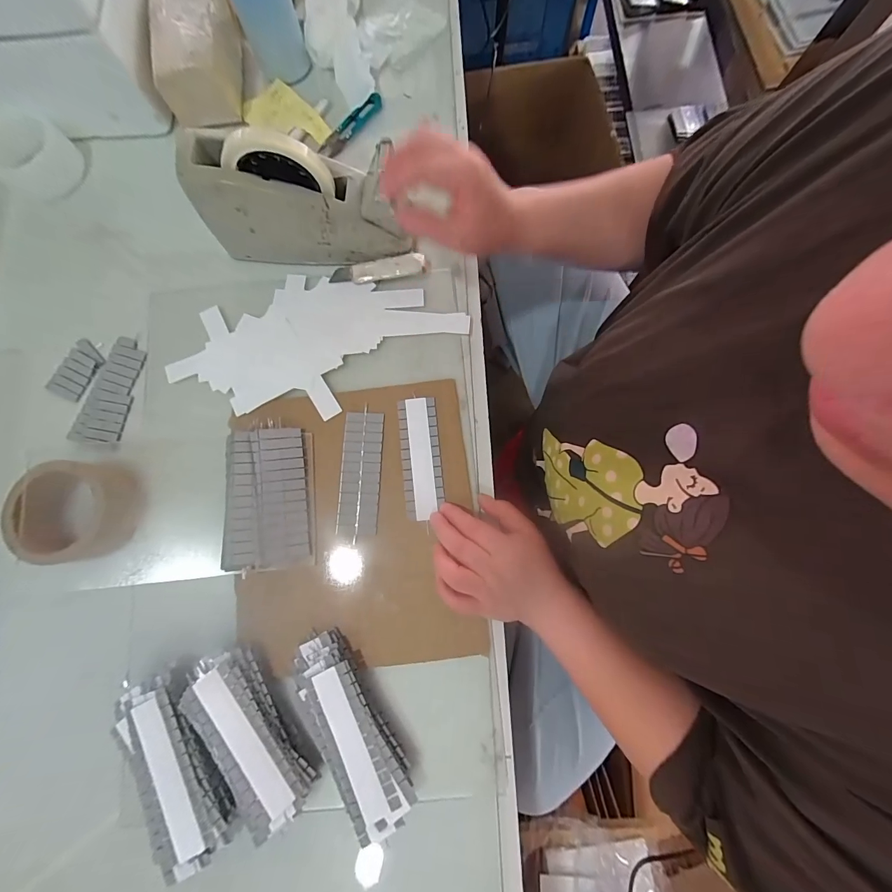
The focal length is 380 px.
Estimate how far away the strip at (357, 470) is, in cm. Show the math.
Edge pixels: (364, 412), (353, 545)
True span: about 13.6 cm
Apparent span = sqrt((364 - 353)^2 + (545 - 412)^2) = 133 px
Depth = focal length * true span / apparent span = 380 * 13.6 / 133 = 38.9 cm
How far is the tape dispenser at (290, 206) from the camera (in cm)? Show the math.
Edge pixels: (177, 136), (413, 247)
True span: about 26.2 cm
Apparent span = sqrt((413 - 177)^2 + (247 - 136)^2) = 261 px
Depth = focal length * true span / apparent span = 380 * 26.2 / 261 = 38.1 cm
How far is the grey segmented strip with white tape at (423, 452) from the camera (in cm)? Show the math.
Edge pixels: (414, 398), (427, 521)
True span: about 12.8 cm
Apparent span = sqrt((427 - 414)^2 + (521 - 398)^2) = 124 px
Depth = focal length * true span / apparent span = 380 * 12.8 / 124 = 39.2 cm
